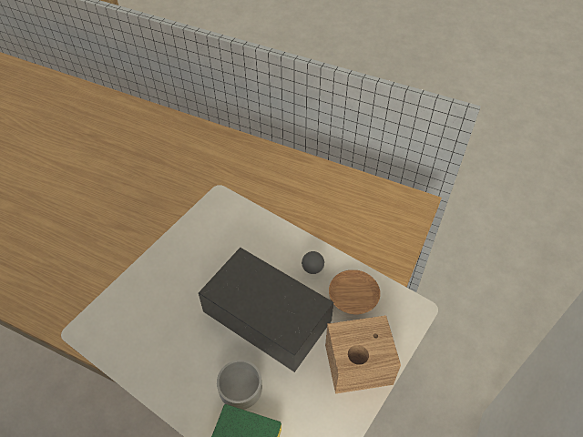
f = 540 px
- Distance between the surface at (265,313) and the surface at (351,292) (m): 0.169
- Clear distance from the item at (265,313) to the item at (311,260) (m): 0.047
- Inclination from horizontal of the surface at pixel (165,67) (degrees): 90
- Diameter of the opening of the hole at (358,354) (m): 0.030
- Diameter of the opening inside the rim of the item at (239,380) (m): 0.060
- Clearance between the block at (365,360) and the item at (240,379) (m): 0.107
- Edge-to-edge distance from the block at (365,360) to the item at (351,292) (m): 0.039
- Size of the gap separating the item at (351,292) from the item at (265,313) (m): 0.019
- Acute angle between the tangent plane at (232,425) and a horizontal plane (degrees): 0
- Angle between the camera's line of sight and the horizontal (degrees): 52
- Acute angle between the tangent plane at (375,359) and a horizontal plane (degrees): 0
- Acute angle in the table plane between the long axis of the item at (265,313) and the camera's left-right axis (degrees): 35
